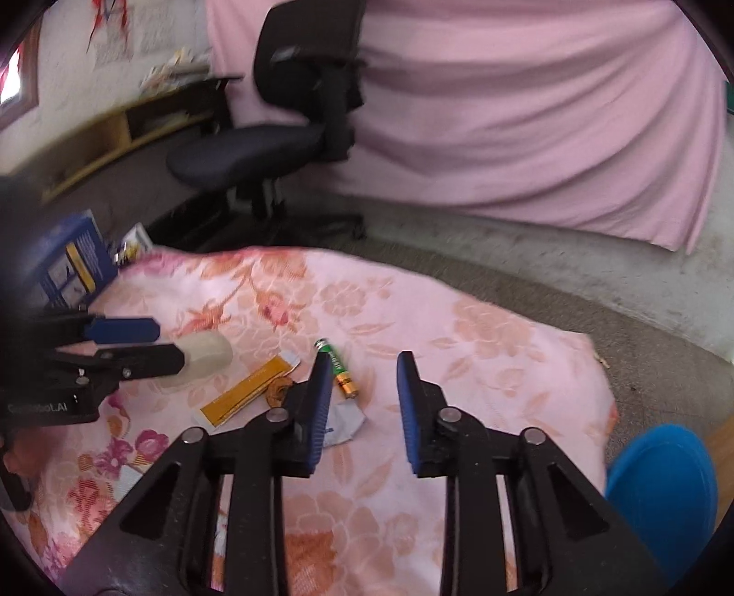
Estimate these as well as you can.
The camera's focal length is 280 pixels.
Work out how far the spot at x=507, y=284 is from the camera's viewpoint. 93.7 centimetres
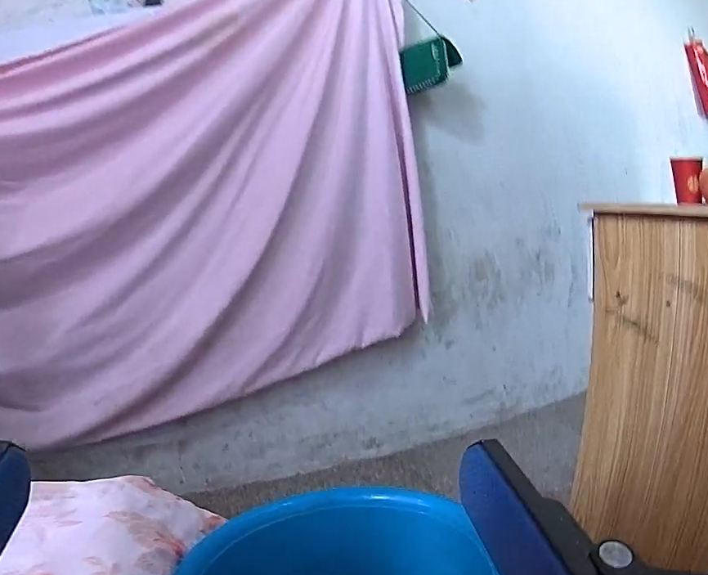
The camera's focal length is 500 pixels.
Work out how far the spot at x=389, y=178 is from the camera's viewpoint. 124.9 centimetres
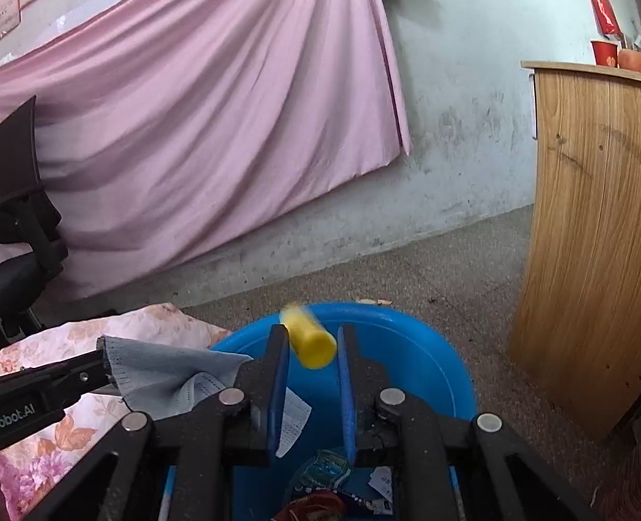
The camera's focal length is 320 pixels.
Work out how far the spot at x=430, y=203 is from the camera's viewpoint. 127.3 centimetres
